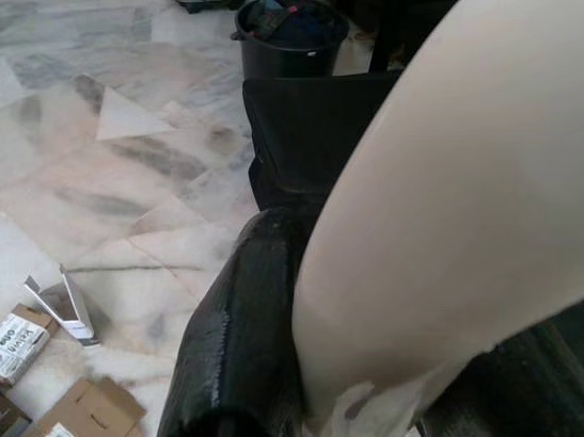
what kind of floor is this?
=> it's a pale marble-look floor with pinkish and grey patches.
Which is farther from the spot the photo was taken from, the point at 464,209 or the point at 77,108? Use a full sentence.
=> Comparing how far the point at 464,209 and the point at 77,108 are from the camera, the farther is the point at 77,108.
farther from camera: the point at 557,159 or the point at 282,242? Use a full sentence.
=> From the camera's viewpoint, the farther of the point at 557,159 and the point at 282,242 is the point at 282,242.
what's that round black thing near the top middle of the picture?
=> a black bucket or tub
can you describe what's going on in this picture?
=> a large, smooth cream-coloured object fills much of the right side, next to a worn black piece that looks like part of a chair or sofa. behind it there's a black bucket with dark fabric-like stuff inside. a few small cardboard boxes, one of them open, are lying around at the lower left.
